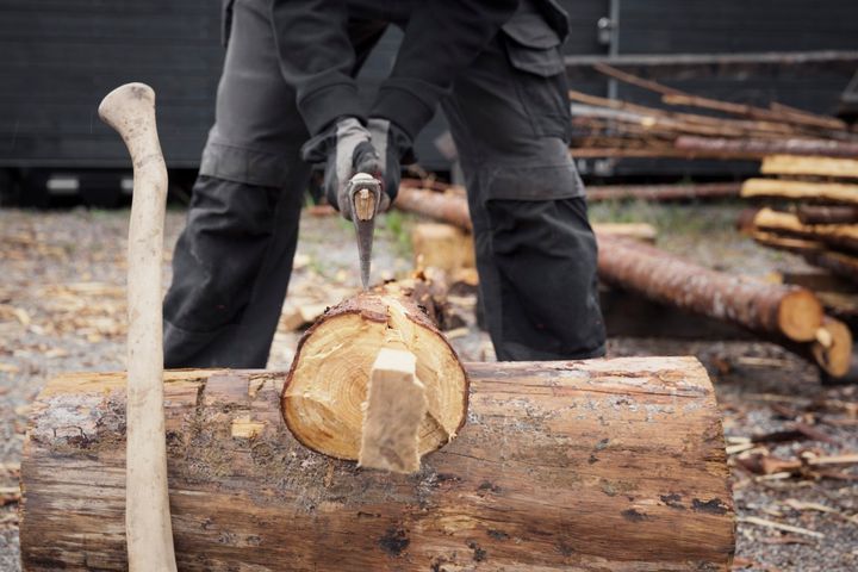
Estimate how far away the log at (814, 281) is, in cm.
475.4
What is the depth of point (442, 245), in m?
5.562
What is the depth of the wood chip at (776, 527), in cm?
271.7
